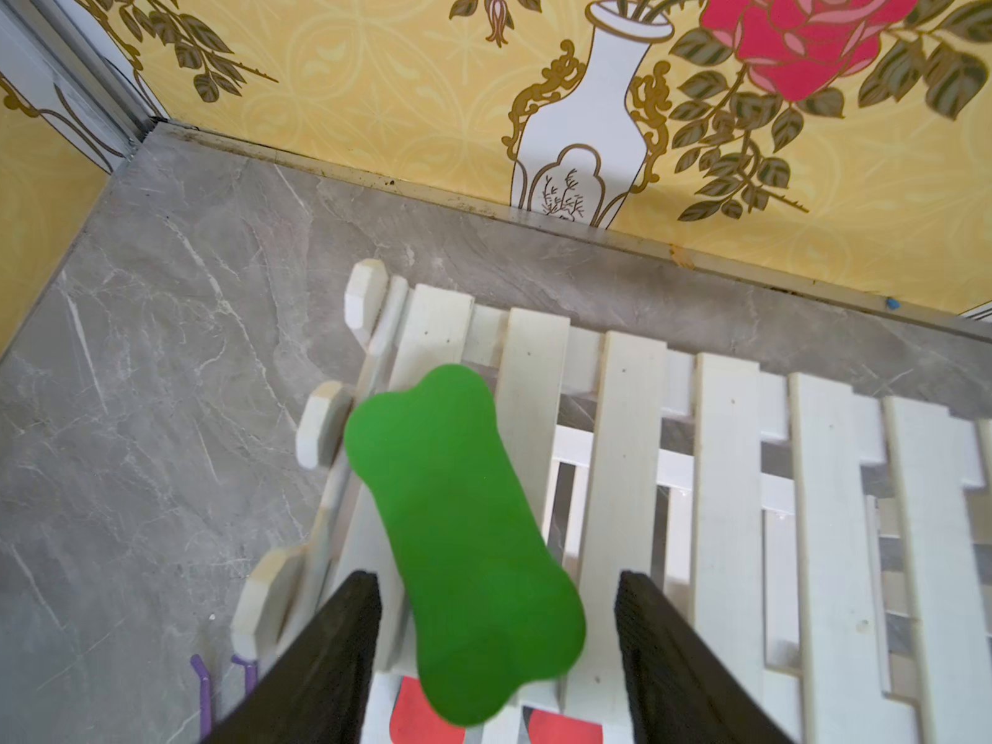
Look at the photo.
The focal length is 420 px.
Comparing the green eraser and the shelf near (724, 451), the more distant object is the shelf.
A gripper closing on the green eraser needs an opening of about 3.3 cm.
